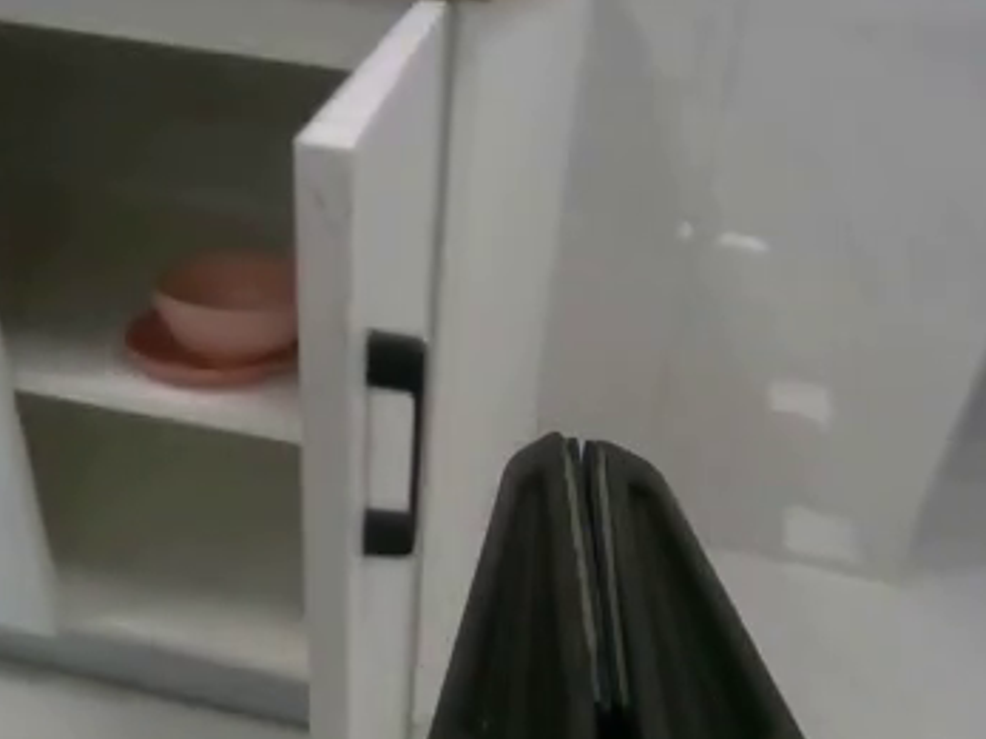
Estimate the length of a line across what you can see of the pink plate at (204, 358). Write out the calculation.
Real size ≈ 13.7 cm
Endpoints: (127, 339), (273, 375)
Apparent size = √((273 - 127)² + (375 - 339)²) = 150 px
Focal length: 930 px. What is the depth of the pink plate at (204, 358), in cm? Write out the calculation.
Distance = focal length · real size / apparent size = 930 · 13.7 / 150 = 84.9 cm
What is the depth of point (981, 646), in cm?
126.5
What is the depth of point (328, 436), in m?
0.332
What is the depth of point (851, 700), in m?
1.155
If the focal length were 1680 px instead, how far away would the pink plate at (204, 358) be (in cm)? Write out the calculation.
Distance = focal length · real size / apparent size = 1680 · 13.7 / 150 = 153.4 cm
